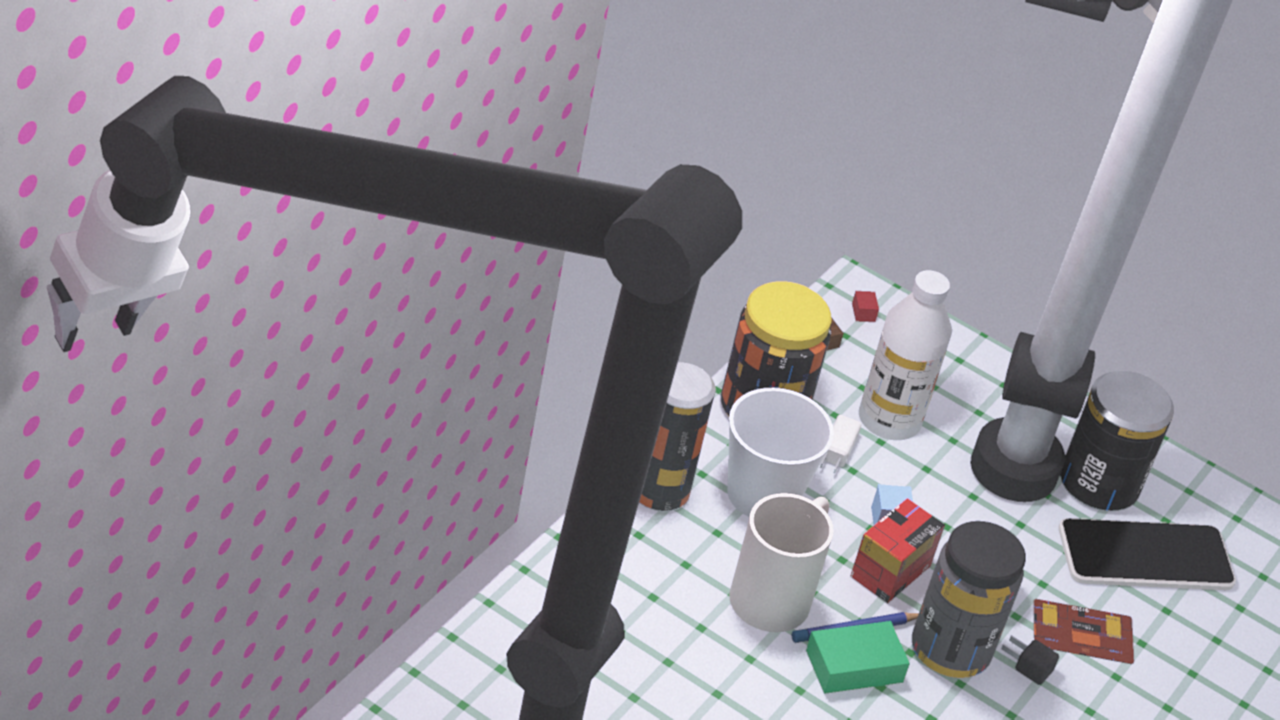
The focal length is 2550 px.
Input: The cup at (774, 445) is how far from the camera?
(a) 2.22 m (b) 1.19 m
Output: (a) 2.22 m
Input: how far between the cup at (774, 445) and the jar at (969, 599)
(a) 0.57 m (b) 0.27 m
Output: (b) 0.27 m
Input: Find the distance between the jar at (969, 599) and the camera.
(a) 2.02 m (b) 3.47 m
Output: (a) 2.02 m
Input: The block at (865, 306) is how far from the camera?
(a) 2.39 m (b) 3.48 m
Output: (a) 2.39 m
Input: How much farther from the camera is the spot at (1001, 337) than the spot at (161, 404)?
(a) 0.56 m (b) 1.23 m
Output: (b) 1.23 m
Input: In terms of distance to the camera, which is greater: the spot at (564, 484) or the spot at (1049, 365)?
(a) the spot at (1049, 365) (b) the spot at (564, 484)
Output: (b) the spot at (564, 484)
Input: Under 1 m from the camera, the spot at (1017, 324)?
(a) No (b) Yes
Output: (a) No
